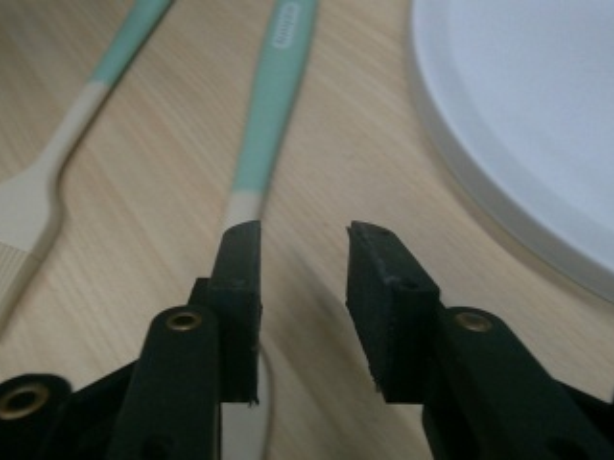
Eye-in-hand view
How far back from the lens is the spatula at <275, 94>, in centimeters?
14.5 cm.

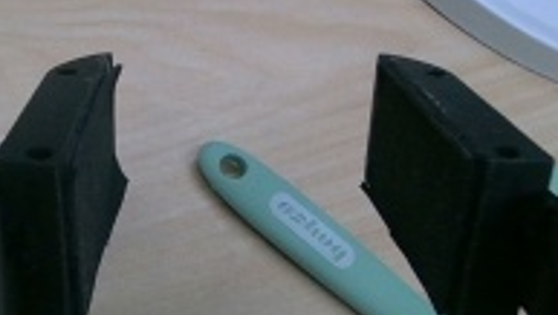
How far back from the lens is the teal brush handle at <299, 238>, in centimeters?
15.4 cm.

